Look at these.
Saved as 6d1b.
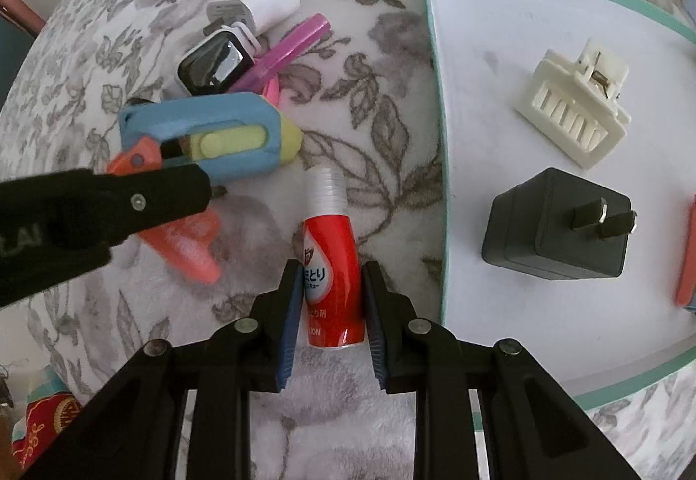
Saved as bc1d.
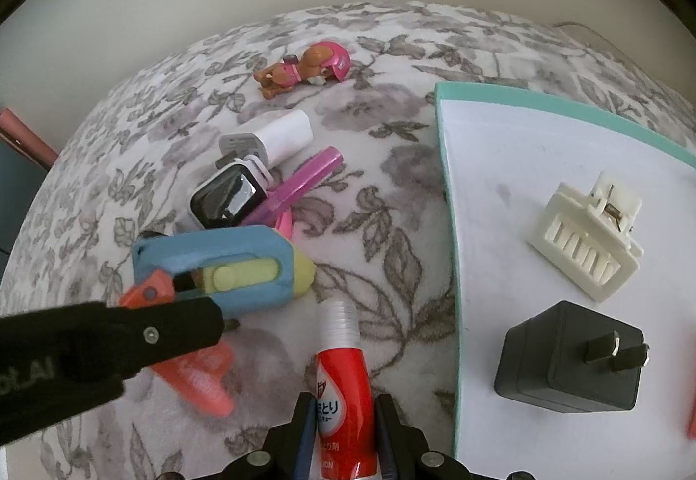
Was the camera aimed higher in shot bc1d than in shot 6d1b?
Yes

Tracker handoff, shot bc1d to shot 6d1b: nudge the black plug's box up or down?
Up

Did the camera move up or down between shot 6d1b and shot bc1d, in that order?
Up

